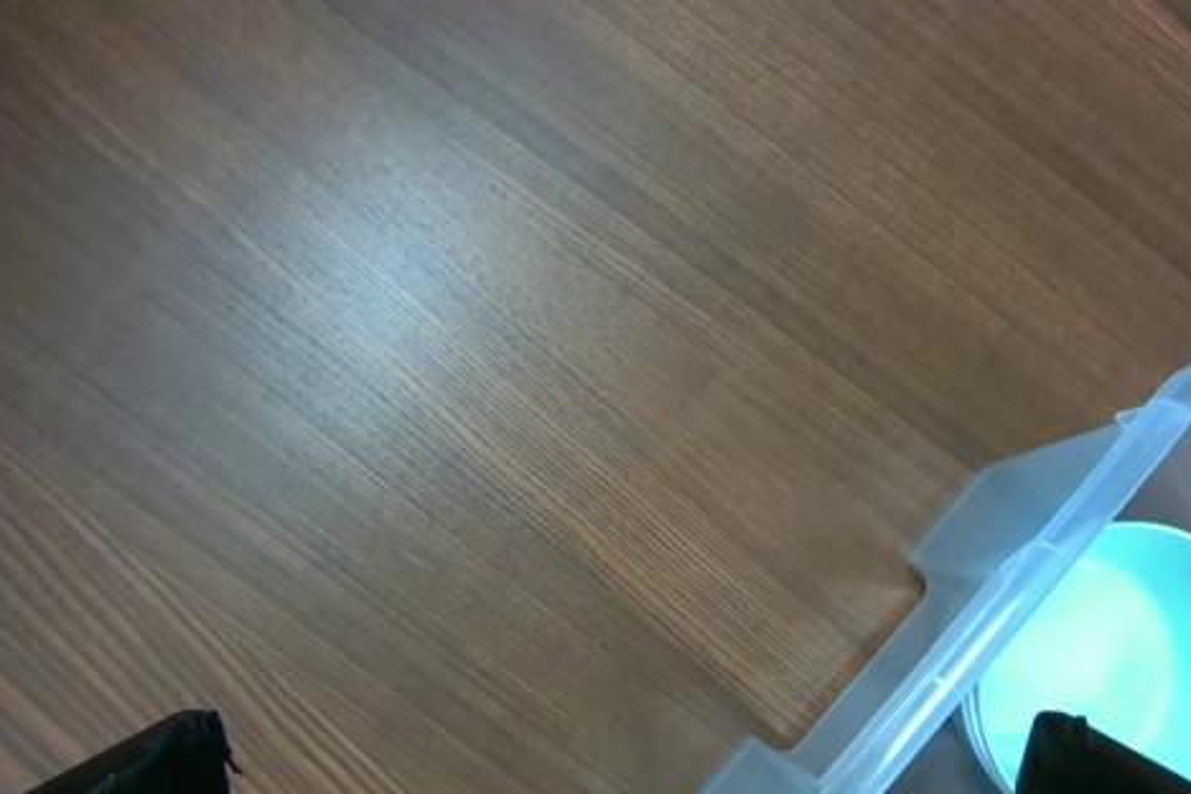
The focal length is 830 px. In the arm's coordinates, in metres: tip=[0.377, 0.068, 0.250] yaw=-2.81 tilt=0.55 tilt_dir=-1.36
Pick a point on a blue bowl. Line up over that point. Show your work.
Blue bowl: at (1146, 650)
Going straight down, the gripper lands at: (581, 593)
Error right in the image: about 0.236 m
Error up in the image: about -0.022 m
Image right, in the arm's axes = (cos(yaw), sin(yaw)) = (cos(-2.81), sin(-2.81)) = (-0.946, -0.326)
Image up, in the arm's axes = (-sin(yaw), cos(yaw)) = (0.326, -0.946)
Move = error right * image right + error up * image up = 0.236 * (-0.946, -0.326) + (-0.022) * (0.326, -0.946) = (-0.230, -0.056) m
Goal = tip + move = (0.377, 0.068) + (-0.230, -0.056) = (0.147, 0.012) m
Distance to move = sqrt((-0.230)^2 + (-0.056)^2) = 0.237 m
Lined up already (within 0.02 m)? 0.237 >= 0.02, so no
